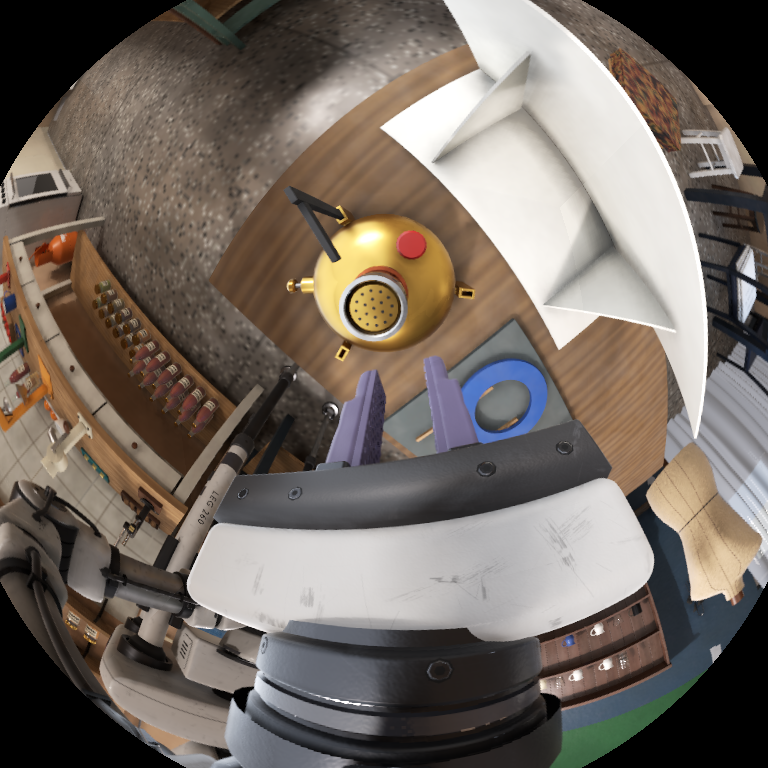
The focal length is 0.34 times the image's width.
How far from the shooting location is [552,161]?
21.1 centimetres

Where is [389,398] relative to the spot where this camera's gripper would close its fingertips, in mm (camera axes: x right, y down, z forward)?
(-3, 27, 270)

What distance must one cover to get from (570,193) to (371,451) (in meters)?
0.42

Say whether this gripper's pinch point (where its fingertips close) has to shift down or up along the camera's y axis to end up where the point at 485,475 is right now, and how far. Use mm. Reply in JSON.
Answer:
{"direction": "down", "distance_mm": 24}

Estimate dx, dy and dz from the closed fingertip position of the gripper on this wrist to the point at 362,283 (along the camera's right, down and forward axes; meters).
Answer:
(-0.028, -0.072, 0.033)

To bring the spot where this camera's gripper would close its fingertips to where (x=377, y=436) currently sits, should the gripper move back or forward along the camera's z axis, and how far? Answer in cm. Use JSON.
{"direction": "back", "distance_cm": 3.6}

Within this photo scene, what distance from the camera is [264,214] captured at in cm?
28.3

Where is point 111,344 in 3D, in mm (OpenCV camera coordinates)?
(-1881, -273, 1070)

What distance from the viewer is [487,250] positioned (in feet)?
0.97

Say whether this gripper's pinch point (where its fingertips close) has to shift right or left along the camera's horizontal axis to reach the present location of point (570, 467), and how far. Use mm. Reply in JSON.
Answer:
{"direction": "right", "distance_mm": 30}

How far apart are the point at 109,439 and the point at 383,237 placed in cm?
110.5

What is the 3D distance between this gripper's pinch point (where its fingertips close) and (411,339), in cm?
15.3

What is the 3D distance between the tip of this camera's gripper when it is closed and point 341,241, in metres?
0.18

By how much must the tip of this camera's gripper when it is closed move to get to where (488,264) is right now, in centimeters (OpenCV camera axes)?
(12.9, -15.8, 15.4)

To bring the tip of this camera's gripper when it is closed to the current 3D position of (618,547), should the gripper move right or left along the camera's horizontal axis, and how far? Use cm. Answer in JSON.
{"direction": "right", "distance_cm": 3.0}

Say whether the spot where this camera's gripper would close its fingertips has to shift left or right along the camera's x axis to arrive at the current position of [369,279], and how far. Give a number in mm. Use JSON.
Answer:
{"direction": "left", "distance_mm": 22}

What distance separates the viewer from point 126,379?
1.14 meters

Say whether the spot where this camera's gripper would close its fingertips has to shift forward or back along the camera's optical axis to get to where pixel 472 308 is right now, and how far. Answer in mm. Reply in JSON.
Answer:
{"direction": "forward", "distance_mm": 187}

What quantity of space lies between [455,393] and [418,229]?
213 millimetres

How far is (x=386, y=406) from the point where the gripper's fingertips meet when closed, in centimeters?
28.1
